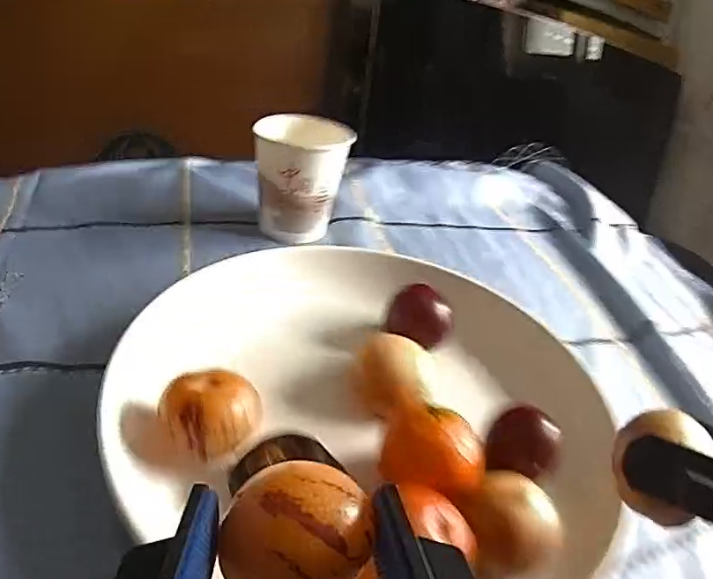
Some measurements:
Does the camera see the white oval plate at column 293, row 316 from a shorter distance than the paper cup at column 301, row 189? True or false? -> true
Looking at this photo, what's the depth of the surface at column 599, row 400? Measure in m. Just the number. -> 0.278
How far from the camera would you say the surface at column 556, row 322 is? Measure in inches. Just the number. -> 15.7
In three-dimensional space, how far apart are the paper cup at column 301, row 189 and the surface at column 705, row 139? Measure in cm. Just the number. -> 151.9
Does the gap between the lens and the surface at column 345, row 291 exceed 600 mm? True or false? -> false
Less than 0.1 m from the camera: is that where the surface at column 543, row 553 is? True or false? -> false
